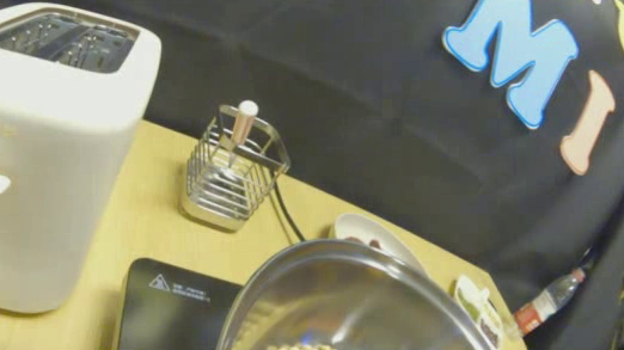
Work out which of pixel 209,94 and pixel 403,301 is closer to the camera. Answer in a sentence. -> In the comparison between pixel 209,94 and pixel 403,301, the closer to the camera is pixel 403,301.
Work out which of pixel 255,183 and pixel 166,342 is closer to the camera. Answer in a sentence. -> In the comparison between pixel 255,183 and pixel 166,342, the closer to the camera is pixel 166,342.
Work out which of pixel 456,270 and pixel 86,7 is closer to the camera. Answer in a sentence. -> In the comparison between pixel 456,270 and pixel 86,7, the closer to the camera is pixel 86,7.
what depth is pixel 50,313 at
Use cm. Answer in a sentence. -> The distance between the lens and pixel 50,313 is 20.0 centimetres.
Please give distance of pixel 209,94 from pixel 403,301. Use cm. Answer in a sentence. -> In the real scene, pixel 209,94 and pixel 403,301 are separated by 42.9 centimetres, point to point.
